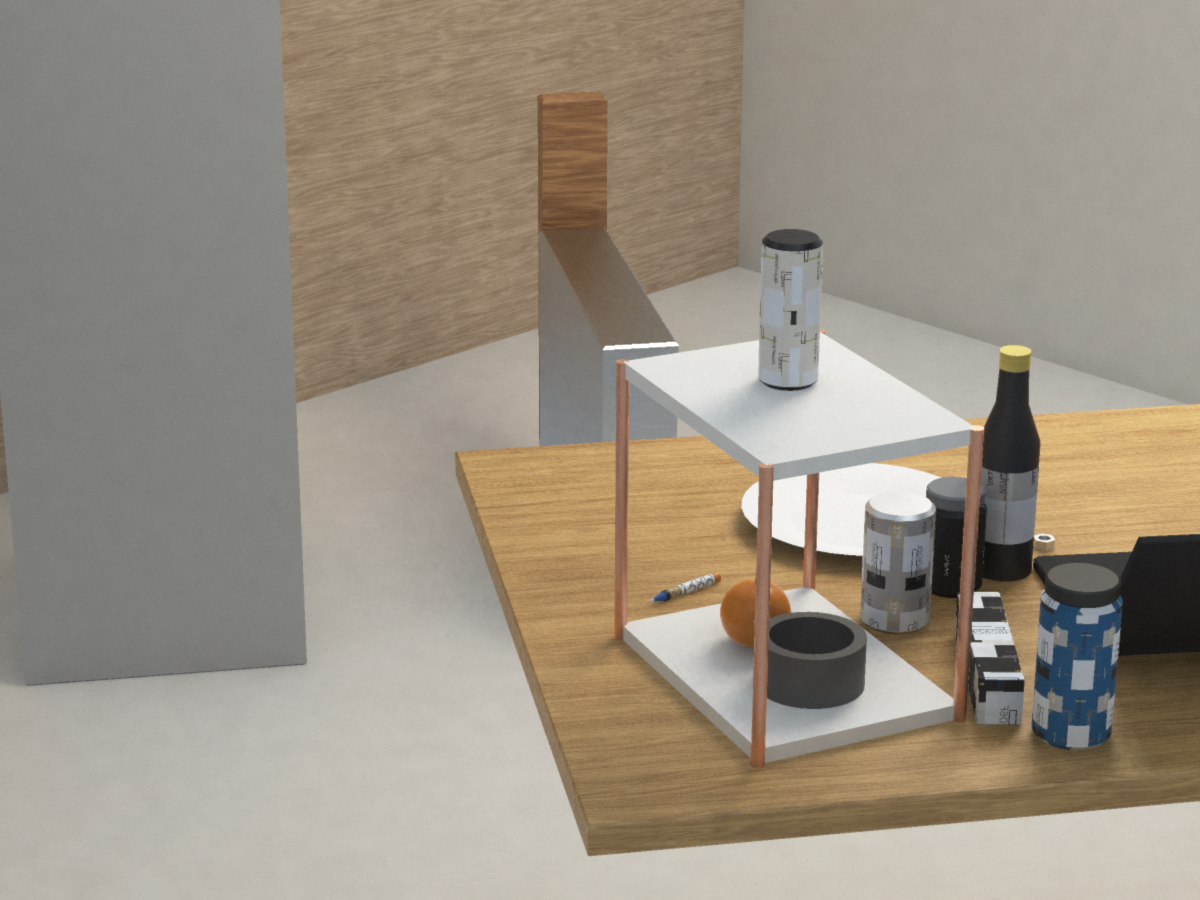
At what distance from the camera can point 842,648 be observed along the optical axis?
2398 millimetres

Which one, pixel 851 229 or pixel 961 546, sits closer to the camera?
pixel 961 546

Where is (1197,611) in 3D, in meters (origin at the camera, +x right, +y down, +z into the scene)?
(0.543, 0.147, 2.421)

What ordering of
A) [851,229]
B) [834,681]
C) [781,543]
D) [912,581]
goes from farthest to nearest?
[851,229]
[781,543]
[912,581]
[834,681]

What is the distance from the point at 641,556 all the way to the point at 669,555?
0.028 meters

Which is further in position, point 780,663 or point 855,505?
point 855,505

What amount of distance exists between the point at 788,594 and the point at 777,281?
0.389m

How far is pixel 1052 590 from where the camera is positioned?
2261 millimetres

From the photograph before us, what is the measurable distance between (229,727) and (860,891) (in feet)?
3.313

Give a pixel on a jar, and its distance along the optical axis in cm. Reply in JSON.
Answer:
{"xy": [1077, 656], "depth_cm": 226.3}

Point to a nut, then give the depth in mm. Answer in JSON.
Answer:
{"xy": [1044, 542], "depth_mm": 2691}

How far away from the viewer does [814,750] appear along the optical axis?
7.537 ft

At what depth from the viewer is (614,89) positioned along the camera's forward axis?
561.9 centimetres

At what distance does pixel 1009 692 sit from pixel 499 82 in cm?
324.3

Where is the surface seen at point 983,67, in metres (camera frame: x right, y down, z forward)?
(0.777, -0.775, 5.398)

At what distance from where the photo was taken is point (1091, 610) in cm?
225.0

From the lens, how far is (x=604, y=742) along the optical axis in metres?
2.312

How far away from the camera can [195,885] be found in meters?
3.556

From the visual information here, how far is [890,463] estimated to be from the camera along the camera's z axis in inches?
114.64
